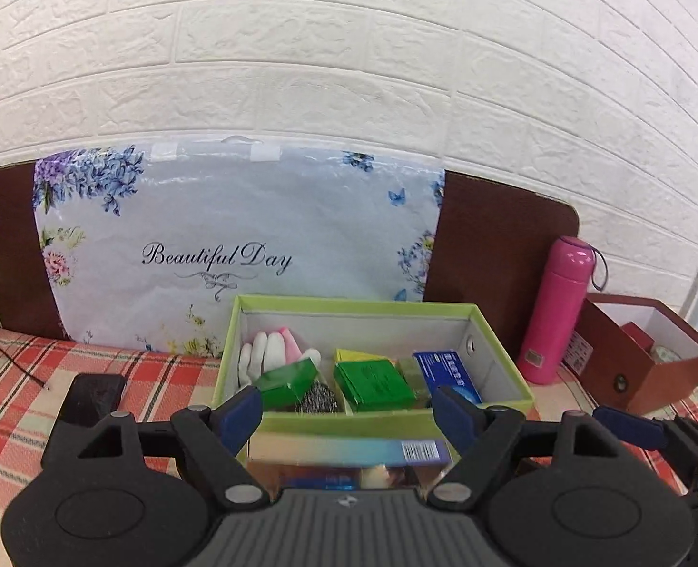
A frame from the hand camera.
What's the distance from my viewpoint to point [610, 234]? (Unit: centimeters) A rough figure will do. 43 centimeters
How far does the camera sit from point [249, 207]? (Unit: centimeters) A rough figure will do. 34 centimeters
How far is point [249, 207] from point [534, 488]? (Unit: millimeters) 337 millimeters
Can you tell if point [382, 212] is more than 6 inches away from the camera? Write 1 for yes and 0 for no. 1
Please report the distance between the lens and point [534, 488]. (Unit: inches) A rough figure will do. 2 inches
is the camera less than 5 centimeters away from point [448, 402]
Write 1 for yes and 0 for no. 0
